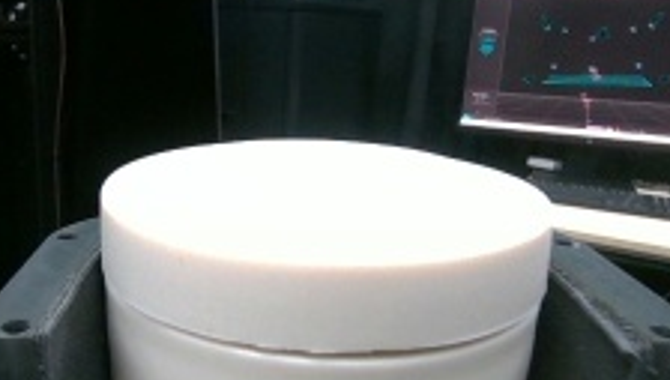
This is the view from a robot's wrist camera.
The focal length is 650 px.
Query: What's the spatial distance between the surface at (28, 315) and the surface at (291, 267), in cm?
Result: Approximately 3.1cm
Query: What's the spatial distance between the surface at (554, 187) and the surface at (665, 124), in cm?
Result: Approximately 27.0cm
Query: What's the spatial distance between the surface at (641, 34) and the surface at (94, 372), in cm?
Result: Approximately 157.6cm
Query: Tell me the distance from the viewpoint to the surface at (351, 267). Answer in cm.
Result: Approximately 6.1cm
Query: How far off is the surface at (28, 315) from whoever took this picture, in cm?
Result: Approximately 6.7cm
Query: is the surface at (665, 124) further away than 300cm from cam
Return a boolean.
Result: False
